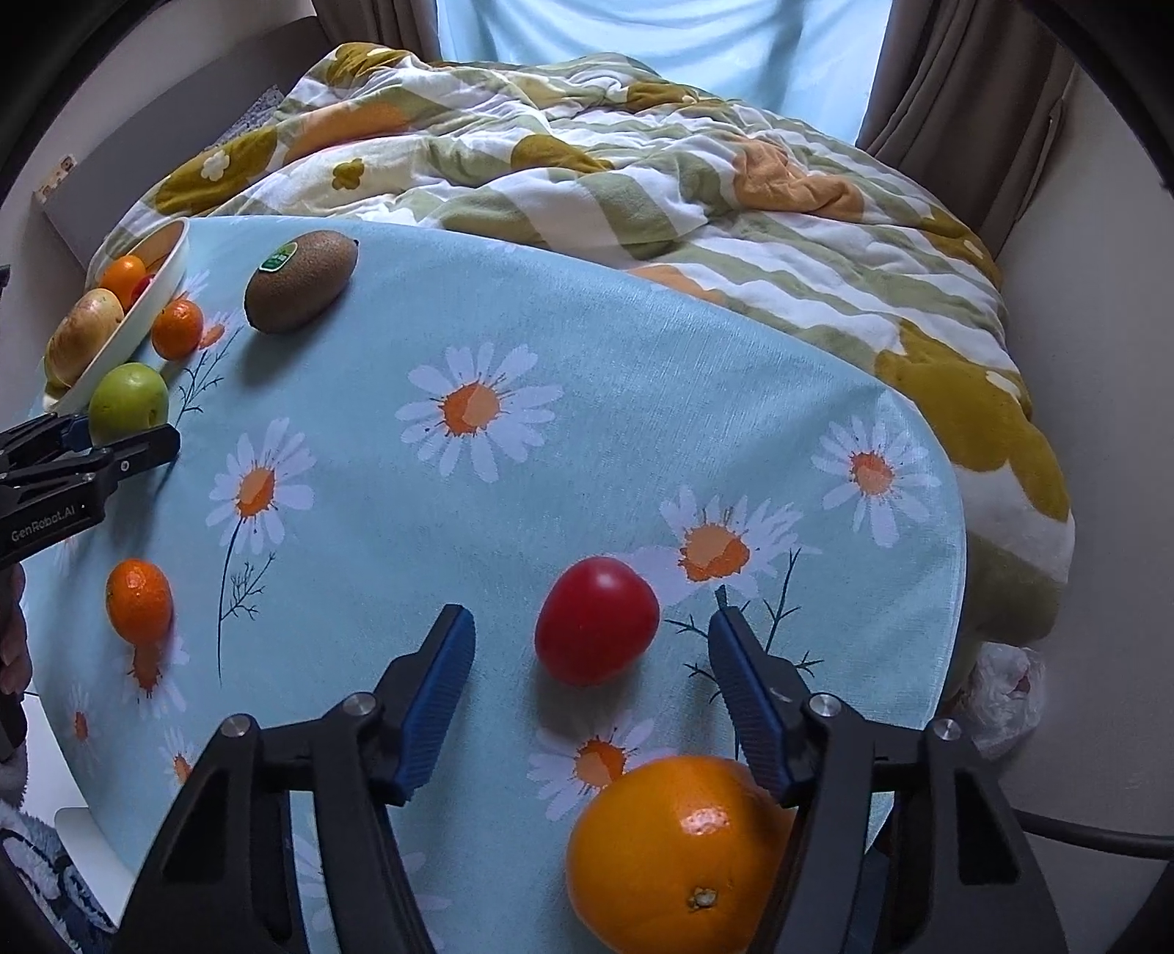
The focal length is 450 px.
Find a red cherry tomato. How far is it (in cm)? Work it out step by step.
Position in the image: (601, 614)
Opposite edges: (555, 584), (632, 661)
Size in pixels = sqrt((632 - 555)**2 + (661 - 584)**2) = 109 px
True size ~ 2.8 cm
Distance from the camera = focal length * true size / size in pixels = 450 * 2.8 / 109 = 11.6 cm
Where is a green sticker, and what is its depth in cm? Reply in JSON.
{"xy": [275, 263], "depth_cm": 15.2}
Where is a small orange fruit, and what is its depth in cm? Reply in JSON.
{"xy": [674, 856], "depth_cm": 6.8}
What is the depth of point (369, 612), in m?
0.13
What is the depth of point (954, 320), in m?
0.39
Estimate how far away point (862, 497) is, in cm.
14.5
